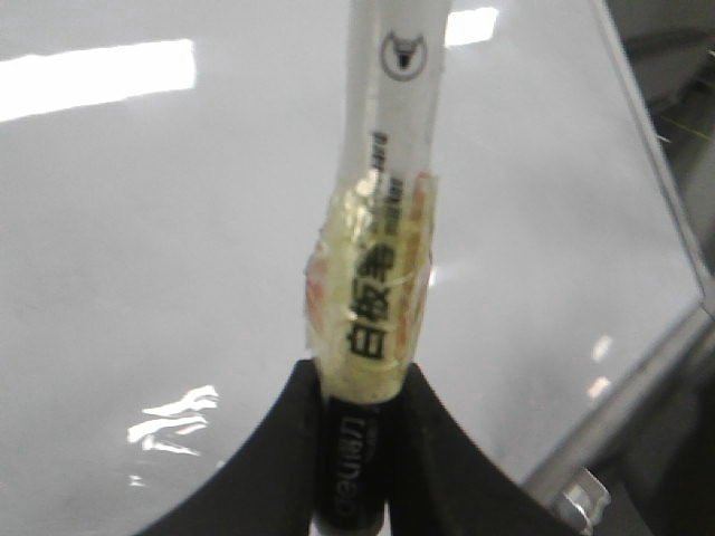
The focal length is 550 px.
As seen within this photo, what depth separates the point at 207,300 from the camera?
20.6 centimetres

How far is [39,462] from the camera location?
168mm

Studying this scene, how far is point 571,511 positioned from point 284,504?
486 millimetres

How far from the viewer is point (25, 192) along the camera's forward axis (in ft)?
0.577

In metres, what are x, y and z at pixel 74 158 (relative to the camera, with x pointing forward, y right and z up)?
(0.186, -0.095, 0.029)

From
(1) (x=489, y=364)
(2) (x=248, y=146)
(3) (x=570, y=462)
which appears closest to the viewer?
(2) (x=248, y=146)

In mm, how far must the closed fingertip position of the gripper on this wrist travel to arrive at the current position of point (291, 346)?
111

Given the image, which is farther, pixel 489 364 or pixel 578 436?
pixel 578 436

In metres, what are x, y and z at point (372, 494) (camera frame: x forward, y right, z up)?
(0.102, 0.003, -0.046)

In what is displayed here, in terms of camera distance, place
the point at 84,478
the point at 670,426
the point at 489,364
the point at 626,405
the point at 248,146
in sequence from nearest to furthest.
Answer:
the point at 84,478
the point at 248,146
the point at 489,364
the point at 626,405
the point at 670,426

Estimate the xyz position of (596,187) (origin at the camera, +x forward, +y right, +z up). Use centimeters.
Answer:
(39.2, 16.8, 4.2)

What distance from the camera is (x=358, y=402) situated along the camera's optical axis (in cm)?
9.5

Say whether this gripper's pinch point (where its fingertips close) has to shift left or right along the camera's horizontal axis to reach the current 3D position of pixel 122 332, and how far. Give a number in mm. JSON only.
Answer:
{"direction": "left", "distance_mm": 79}

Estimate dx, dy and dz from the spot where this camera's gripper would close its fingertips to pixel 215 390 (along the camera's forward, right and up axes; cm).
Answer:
(8.6, -5.2, -2.0)

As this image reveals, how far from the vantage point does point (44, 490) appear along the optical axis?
0.550 feet

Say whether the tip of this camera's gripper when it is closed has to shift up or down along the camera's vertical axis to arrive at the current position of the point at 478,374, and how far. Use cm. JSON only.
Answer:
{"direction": "down", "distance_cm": 3.4}

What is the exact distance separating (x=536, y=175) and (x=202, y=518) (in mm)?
320

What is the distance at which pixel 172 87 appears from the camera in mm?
209

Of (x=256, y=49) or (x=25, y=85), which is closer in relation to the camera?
(x=25, y=85)

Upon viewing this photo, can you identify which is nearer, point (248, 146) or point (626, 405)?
point (248, 146)

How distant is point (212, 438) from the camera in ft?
0.654

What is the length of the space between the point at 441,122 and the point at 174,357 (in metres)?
0.182

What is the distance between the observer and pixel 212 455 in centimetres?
19.8

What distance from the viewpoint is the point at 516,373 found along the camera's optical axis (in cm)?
30.7

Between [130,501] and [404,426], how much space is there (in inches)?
5.32

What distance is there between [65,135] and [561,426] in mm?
293

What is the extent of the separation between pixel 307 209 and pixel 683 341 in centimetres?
34.0
